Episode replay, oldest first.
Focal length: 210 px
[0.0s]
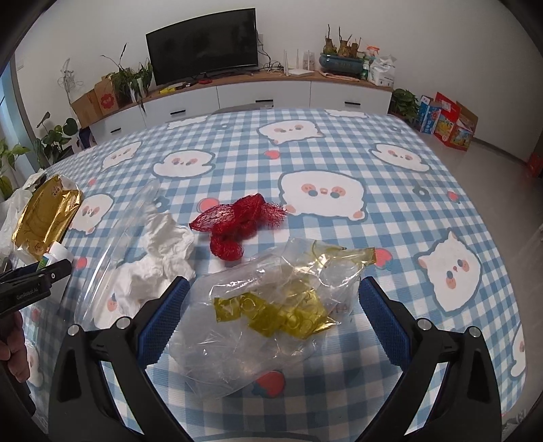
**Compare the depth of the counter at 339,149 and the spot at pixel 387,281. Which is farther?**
the counter at 339,149

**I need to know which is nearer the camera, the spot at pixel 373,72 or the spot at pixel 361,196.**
the spot at pixel 361,196

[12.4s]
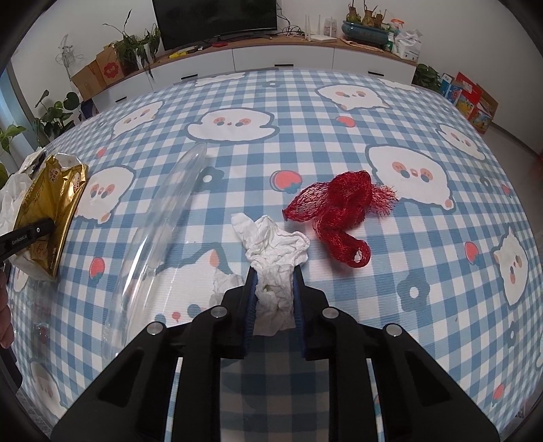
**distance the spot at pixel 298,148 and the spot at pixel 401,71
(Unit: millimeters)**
approx. 1365 mm

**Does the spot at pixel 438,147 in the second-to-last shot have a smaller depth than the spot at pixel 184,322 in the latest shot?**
no

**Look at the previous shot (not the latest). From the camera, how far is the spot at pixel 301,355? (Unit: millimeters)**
approx. 129 mm

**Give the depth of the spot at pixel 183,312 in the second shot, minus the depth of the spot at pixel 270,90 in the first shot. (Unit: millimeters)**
-967 mm

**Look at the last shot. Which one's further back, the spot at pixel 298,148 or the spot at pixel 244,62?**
the spot at pixel 244,62

